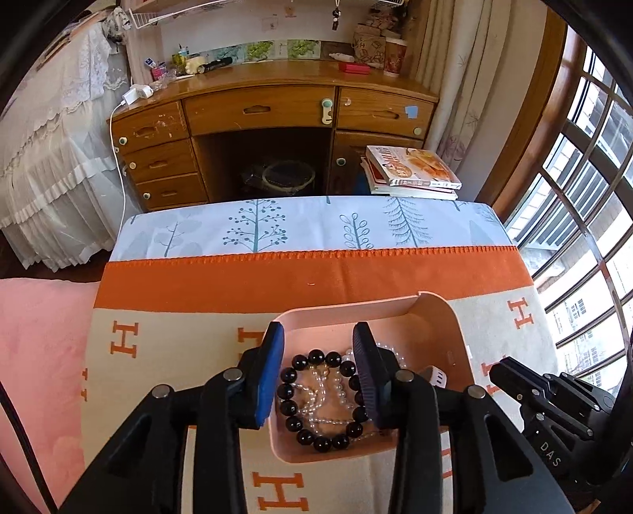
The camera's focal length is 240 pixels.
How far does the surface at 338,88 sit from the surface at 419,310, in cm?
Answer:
68.8 cm
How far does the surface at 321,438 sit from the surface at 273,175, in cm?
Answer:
107.3 cm
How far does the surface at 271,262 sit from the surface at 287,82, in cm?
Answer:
61.0 cm
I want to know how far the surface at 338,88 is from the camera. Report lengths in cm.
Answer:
58.8 cm
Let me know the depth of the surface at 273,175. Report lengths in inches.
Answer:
41.6 in
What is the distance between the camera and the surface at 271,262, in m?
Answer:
0.282 m
